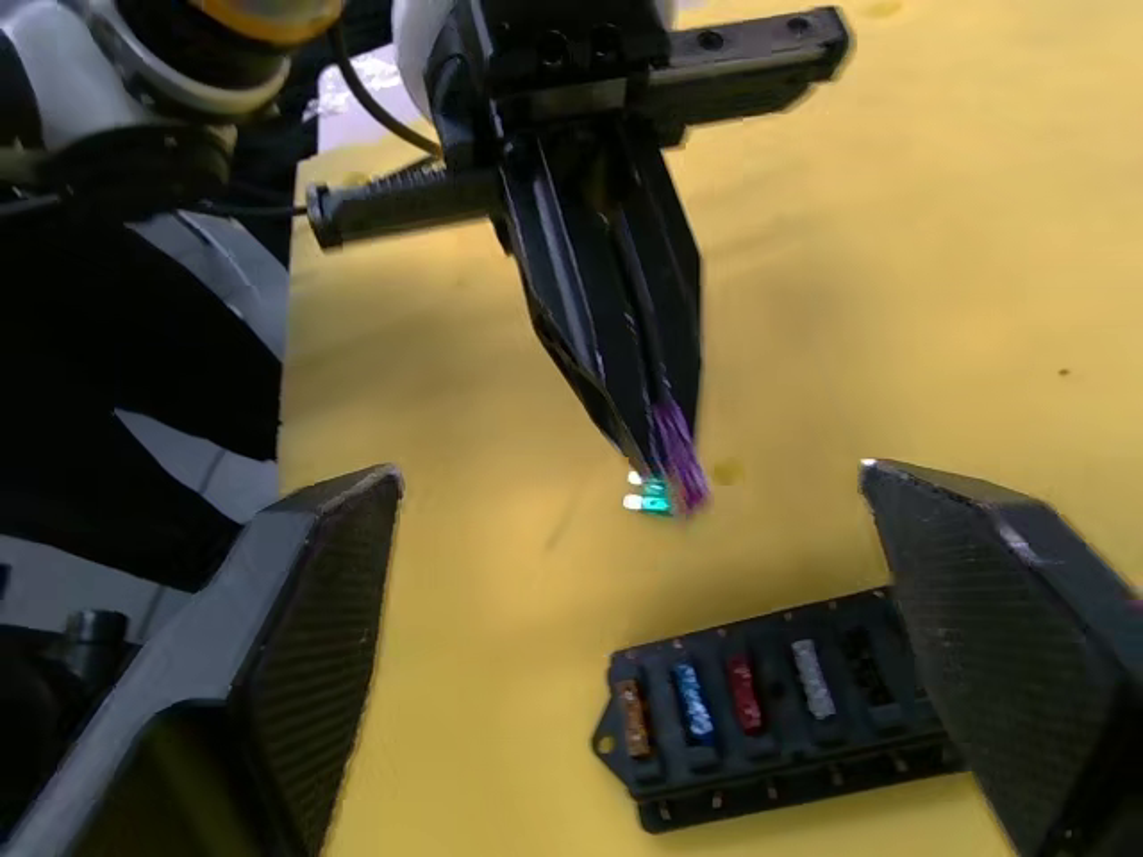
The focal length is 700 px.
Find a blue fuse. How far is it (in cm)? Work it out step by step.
Location: (697, 715)
Edges: (684, 664), (703, 745)
Size in pixels = sqrt((703 - 684)^2 + (745 - 664)^2) = 83 px
True size ≈ 2.1 cm
Distance = focal length * true size / size in pixels = 700 * 2.1 / 83 = 17.7 cm
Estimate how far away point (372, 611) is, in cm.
9.2
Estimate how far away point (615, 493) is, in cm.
25.5
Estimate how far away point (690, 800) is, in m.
0.19
